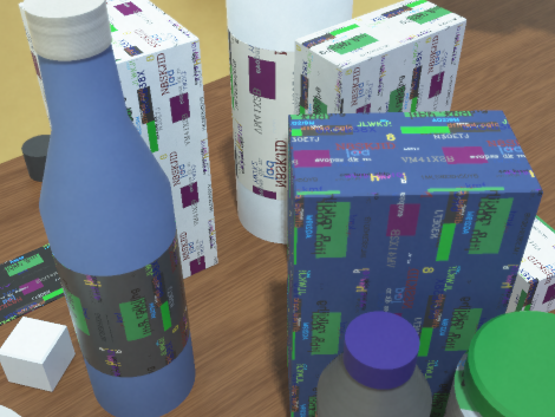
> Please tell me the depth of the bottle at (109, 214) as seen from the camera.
11.8in
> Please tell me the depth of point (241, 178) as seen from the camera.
19.2in
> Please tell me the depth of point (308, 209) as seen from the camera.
11.1in
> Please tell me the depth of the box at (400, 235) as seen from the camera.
11.5in
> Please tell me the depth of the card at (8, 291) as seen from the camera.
18.4in
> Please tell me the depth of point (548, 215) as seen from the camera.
20.7in
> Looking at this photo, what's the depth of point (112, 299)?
12.9in
